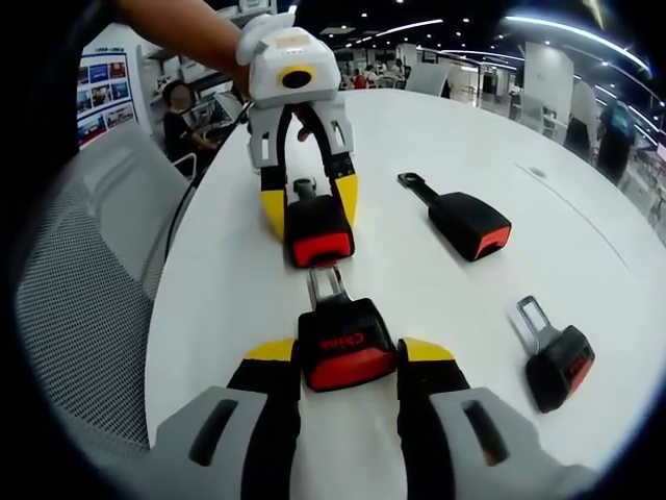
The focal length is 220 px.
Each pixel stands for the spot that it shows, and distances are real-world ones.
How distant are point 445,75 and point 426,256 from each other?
1.533 m

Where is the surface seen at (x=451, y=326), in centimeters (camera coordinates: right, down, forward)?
(7.3, 5.3, 12.4)

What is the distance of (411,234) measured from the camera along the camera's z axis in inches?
7.51

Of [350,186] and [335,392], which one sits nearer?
[335,392]

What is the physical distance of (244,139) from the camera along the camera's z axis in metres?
0.556

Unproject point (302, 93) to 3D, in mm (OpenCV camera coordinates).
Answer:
(-30, -124, 147)

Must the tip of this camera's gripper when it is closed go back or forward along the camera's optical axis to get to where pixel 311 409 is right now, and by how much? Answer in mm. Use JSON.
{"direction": "back", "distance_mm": 29}

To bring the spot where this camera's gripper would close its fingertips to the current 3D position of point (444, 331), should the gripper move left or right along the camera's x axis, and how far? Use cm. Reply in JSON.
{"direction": "right", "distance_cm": 6.4}

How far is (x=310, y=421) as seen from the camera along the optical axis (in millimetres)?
91

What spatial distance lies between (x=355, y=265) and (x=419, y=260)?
52 mm

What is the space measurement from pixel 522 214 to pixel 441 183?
11.6 cm

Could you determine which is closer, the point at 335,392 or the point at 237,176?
the point at 335,392

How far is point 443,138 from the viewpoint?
400 millimetres

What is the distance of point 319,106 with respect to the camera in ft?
0.577

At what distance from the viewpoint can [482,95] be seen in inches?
146.31

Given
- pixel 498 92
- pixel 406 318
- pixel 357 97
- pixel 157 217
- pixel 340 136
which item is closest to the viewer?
pixel 406 318

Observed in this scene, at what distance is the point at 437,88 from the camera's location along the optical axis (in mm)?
1062

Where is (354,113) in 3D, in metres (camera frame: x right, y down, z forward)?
(0.050, -0.439, 0.638)

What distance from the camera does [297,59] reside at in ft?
0.390

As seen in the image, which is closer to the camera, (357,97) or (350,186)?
(350,186)

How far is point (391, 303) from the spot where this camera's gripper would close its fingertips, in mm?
43

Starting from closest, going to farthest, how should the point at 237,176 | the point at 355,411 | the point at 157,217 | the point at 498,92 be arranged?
the point at 355,411
the point at 157,217
the point at 237,176
the point at 498,92

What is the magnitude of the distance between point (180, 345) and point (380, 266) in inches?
6.81

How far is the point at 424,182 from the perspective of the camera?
0.824 feet

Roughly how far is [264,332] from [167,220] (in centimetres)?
26.4

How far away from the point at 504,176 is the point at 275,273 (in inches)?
14.00

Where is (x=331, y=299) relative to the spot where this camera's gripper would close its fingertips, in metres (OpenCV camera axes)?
(-0.009, -0.026, 0.018)
